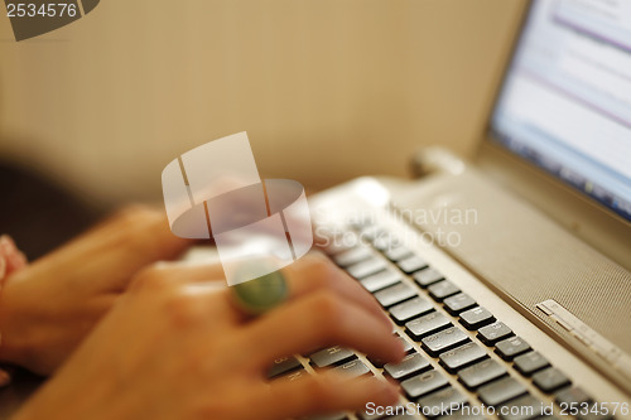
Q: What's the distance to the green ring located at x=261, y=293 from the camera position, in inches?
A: I'd estimate 13.9in.
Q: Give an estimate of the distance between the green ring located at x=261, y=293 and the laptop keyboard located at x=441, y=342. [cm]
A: About 7.8cm, straight-line.
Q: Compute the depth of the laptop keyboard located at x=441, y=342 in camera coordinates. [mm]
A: Looks like 374mm.
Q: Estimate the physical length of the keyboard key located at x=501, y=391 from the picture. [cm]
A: I'd say 1.8cm.
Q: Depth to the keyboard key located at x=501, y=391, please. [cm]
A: About 34.8cm.
